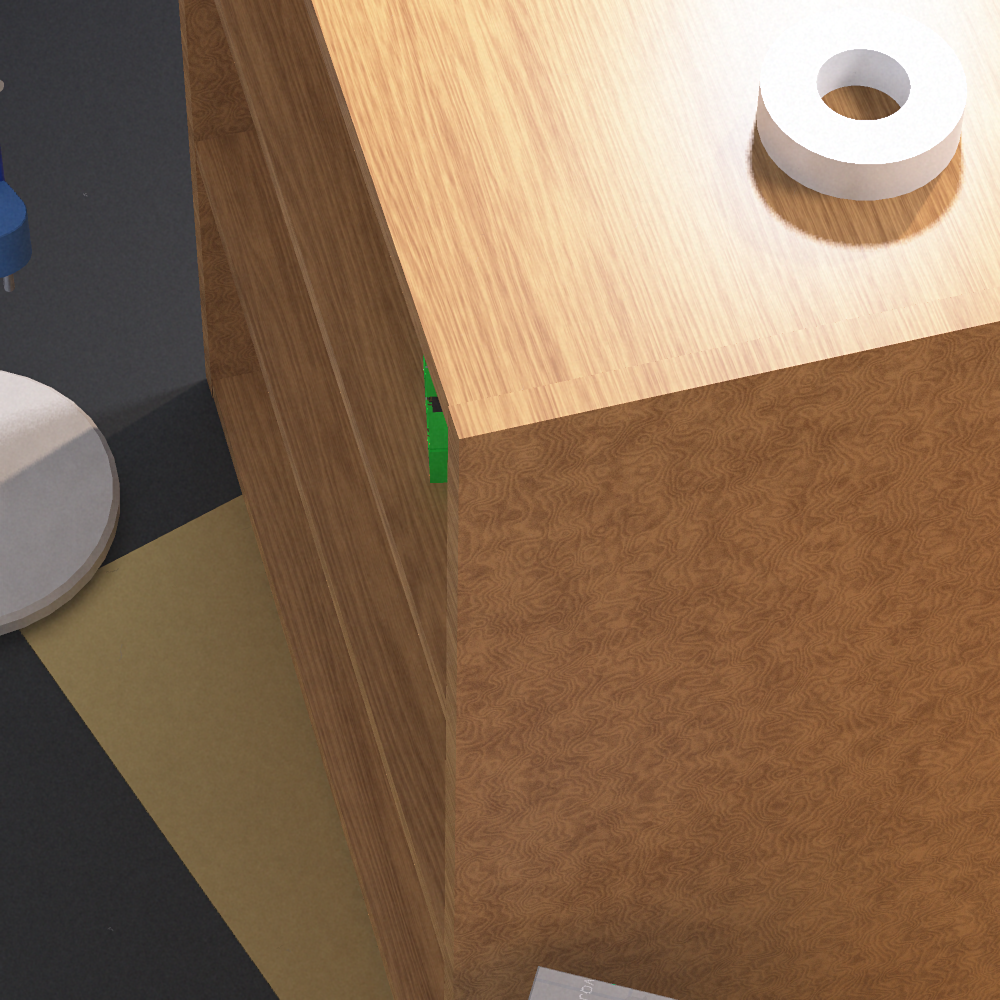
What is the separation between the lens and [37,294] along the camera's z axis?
207.0 cm

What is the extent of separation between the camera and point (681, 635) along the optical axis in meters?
1.470

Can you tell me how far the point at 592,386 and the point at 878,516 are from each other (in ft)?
0.475

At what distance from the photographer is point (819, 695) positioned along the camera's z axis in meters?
1.531

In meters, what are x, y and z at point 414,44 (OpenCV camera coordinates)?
(-0.030, -0.157, 1.433)

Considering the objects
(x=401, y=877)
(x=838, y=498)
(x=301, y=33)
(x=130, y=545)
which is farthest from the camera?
(x=130, y=545)

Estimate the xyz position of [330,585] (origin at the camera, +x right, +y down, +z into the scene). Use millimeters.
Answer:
(-71, 36, 1744)

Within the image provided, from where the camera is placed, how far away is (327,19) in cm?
143.9

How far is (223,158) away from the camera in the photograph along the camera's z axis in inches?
73.59

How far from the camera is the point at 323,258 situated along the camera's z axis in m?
1.607

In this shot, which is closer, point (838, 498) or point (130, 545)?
point (838, 498)

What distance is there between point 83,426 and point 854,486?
0.666m

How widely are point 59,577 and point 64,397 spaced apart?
10.7 cm

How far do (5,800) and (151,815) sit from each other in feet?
0.223

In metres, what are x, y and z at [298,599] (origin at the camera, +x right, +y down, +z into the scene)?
(-0.095, 0.047, 1.949)

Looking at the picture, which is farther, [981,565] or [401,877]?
[401,877]

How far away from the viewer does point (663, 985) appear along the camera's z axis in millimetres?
1685

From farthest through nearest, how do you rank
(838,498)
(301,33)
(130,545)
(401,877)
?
1. (130,545)
2. (401,877)
3. (301,33)
4. (838,498)

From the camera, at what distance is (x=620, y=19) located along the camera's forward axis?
144.1 cm

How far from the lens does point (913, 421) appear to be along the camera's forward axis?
1400 mm

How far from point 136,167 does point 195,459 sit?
187 mm

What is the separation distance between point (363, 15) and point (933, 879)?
0.456 m
